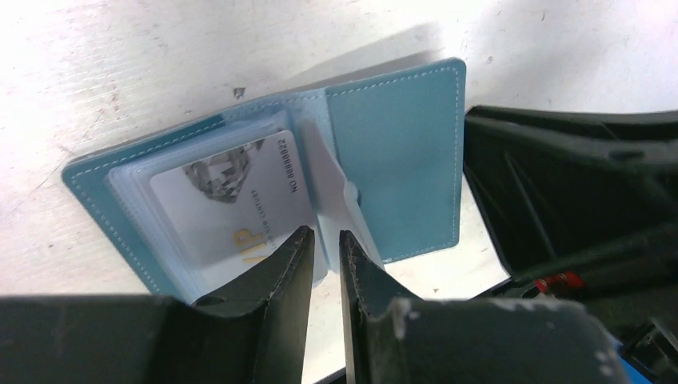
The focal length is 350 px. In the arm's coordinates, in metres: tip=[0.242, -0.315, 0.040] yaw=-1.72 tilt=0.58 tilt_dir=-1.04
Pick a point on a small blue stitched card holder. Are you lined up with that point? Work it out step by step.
Small blue stitched card holder: pixel (333, 158)
Going straight down, the gripper lands at: (311, 218)
Gap right in the image ≈ 0.007 m
Gap up in the image ≈ 0.033 m
Image right, in the arm's axes = (cos(yaw), sin(yaw)) = (cos(-1.72), sin(-1.72)) = (-0.149, -0.989)
Image up, in the arm's axes = (-sin(yaw), cos(yaw)) = (0.989, -0.149)
Move = gap right × image right + gap up × image up = 0.007 × (-0.149, -0.989) + 0.033 × (0.989, -0.149) = (0.032, -0.012) m
Goal = tip + move = (0.242, -0.315) + (0.032, -0.012) = (0.274, -0.327) m
Distance to move = √(0.032² + (-0.012)²) = 0.034 m
Lined up (within 0.02 m)? 0.034 ≥ 0.02, so no
